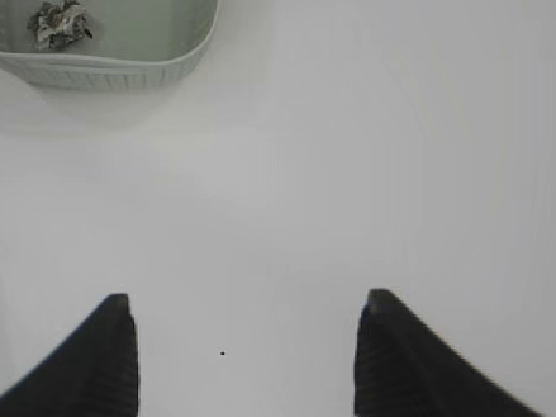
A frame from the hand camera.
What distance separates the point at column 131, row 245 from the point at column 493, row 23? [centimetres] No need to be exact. 31cm
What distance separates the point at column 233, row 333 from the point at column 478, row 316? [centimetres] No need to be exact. 17cm
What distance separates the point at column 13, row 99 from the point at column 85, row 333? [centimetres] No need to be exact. 36cm
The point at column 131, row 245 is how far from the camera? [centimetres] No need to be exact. 41cm
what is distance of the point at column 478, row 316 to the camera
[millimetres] 446mm
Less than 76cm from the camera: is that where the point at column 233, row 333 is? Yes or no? yes
